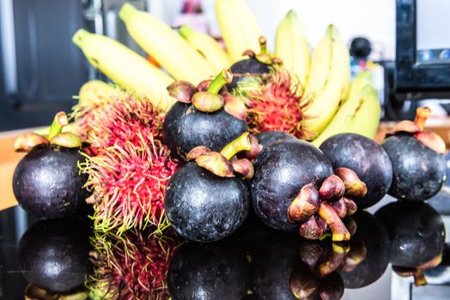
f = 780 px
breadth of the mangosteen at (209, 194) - 5.8 cm
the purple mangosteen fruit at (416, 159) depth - 65.9 cm
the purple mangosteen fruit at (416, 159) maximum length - 7.9 cm
